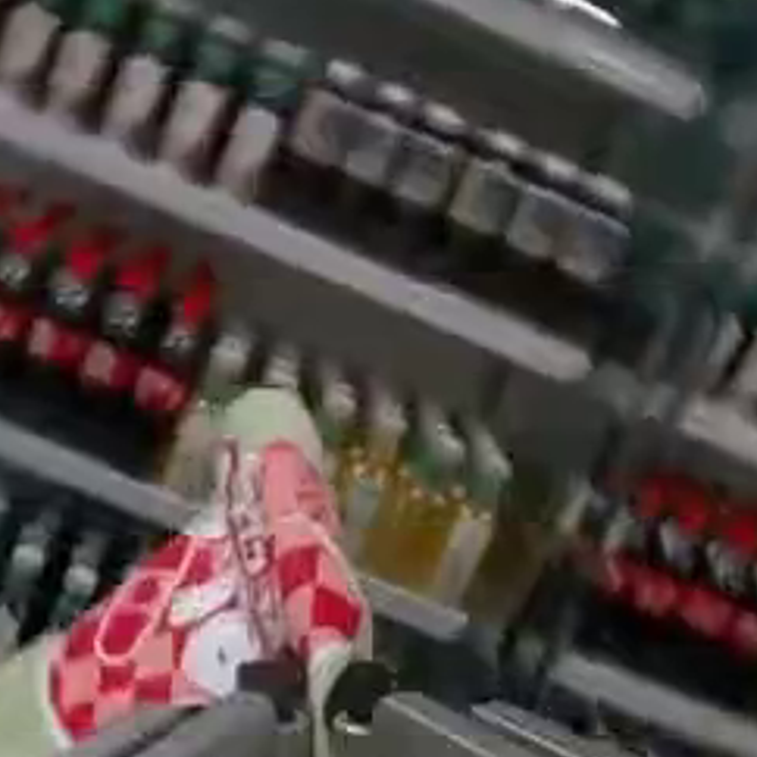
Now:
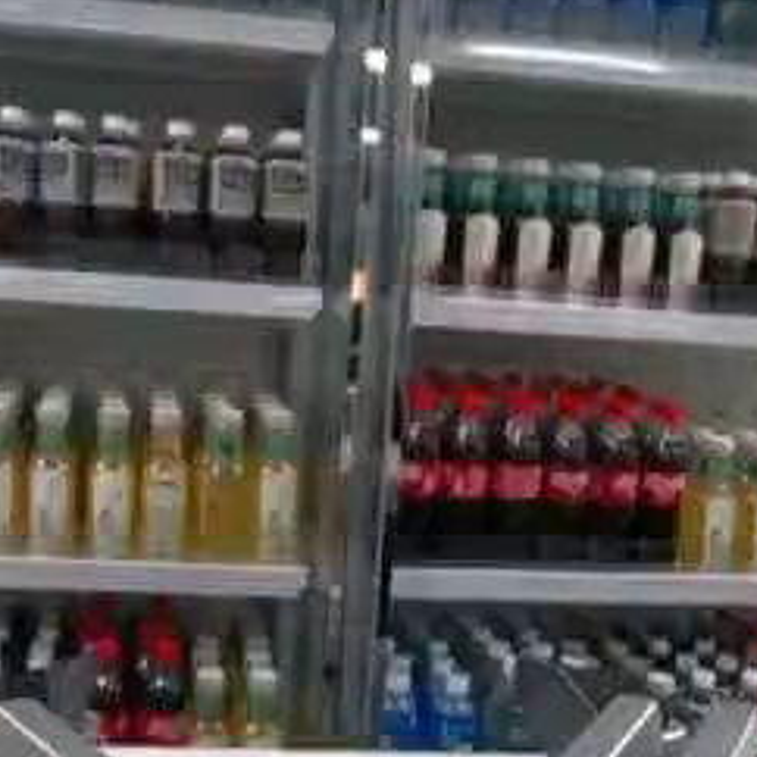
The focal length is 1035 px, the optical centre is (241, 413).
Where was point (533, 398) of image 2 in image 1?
[754, 536]
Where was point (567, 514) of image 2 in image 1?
[744, 660]
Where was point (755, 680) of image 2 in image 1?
out of view
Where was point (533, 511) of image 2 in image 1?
[711, 645]
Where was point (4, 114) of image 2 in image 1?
[335, 67]
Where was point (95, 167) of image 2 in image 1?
[411, 155]
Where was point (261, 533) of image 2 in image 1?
[438, 568]
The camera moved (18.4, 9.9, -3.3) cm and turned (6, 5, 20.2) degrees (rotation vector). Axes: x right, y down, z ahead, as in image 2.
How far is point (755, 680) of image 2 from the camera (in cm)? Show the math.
Same point in image 1: out of view, so can't triangulate
Depth ~ 144.1 cm
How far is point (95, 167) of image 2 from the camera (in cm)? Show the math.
Same point in image 1: (411, 155)
Lens distortion: small
With the camera's turn undone = (411, 155) rotated by (-6, -5, -20.2) degrees = (241, 241)
Parallax in x = 241 - 95 = 146 px
Pixels from centre = 241 - 241 = 0 px
Depth = (focal length * move right - pixels from centre * move ahead) / parallax = (1035 * 18.4 - 0 * (-3.3)) / 146 = (19044 - 0) / 146 = 19044 / 146 = 130.4 cm
